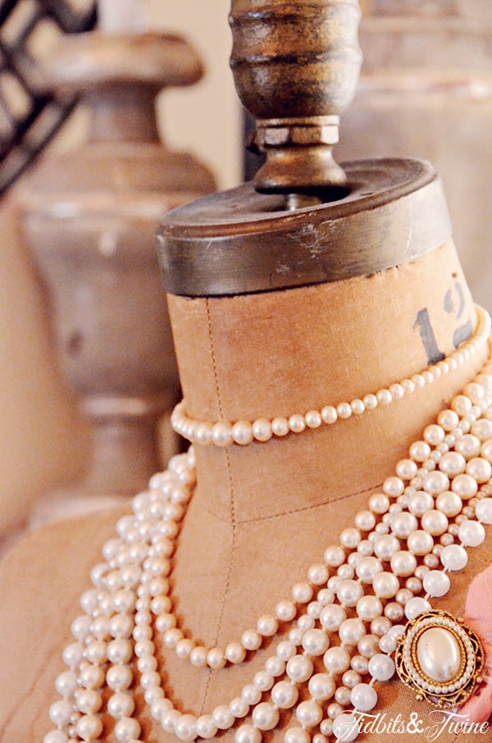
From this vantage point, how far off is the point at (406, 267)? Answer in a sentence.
Its depth is about 41.9cm.
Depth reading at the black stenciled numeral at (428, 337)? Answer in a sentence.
It's about 43.1cm away.
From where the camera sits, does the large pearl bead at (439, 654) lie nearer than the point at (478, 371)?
Yes.
